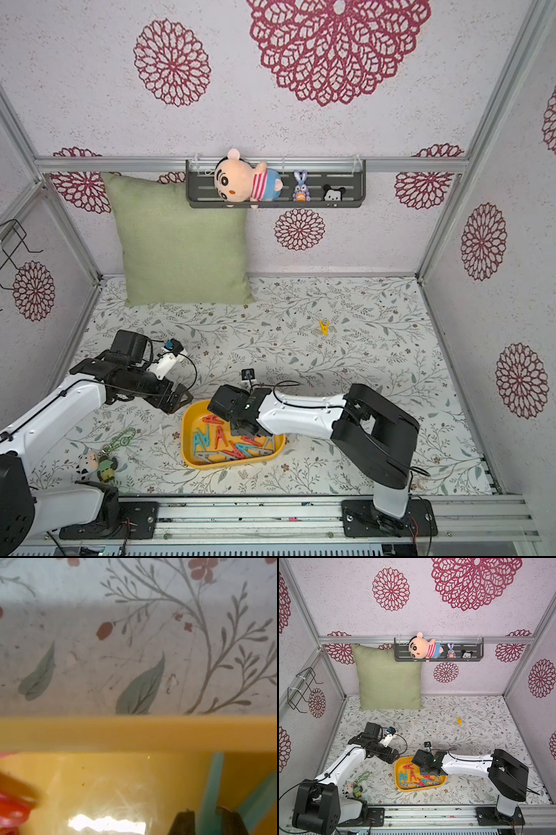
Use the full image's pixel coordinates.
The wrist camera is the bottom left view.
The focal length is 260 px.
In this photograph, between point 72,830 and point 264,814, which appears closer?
point 264,814

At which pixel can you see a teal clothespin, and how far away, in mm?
(211,776), 108 mm

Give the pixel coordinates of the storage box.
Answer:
[120,731]

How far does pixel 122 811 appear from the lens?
0.396ft

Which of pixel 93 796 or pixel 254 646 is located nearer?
pixel 254 646

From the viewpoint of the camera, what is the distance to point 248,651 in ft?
0.34

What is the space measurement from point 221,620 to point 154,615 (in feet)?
0.10

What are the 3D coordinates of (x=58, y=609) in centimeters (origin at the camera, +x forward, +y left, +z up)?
(12.6, 3.3, 3.6)

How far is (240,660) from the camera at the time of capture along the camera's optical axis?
105mm

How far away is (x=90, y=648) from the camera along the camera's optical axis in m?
0.12

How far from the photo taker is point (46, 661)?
129mm

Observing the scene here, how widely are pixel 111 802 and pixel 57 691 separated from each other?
52mm

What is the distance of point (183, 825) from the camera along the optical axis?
84mm

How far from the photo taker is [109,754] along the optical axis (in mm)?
120

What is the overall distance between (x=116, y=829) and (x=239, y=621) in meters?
0.10

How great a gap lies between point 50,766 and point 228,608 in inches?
3.93

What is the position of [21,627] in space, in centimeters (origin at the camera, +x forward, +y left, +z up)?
(13.1, 4.9, 2.9)

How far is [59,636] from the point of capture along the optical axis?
12.7 cm
